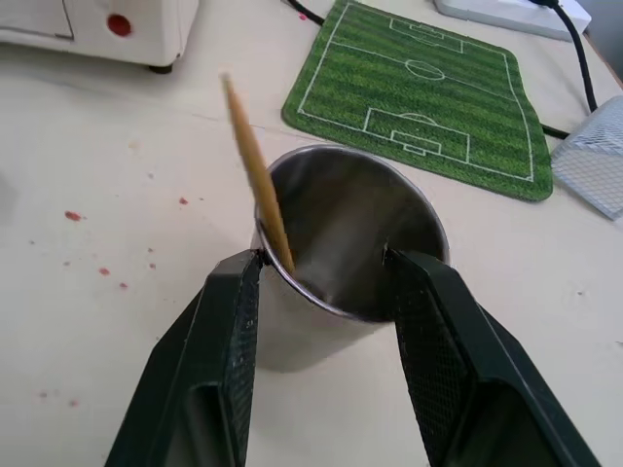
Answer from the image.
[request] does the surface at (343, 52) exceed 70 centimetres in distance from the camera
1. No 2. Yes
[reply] 1.
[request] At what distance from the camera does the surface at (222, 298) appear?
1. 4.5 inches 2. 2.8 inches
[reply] 2.
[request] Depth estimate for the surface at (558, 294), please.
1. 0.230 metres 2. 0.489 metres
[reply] 1.
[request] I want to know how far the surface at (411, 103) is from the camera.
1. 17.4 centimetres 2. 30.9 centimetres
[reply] 2.
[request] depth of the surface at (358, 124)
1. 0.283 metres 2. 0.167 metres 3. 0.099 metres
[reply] 1.
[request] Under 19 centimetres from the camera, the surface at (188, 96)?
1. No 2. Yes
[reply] 1.
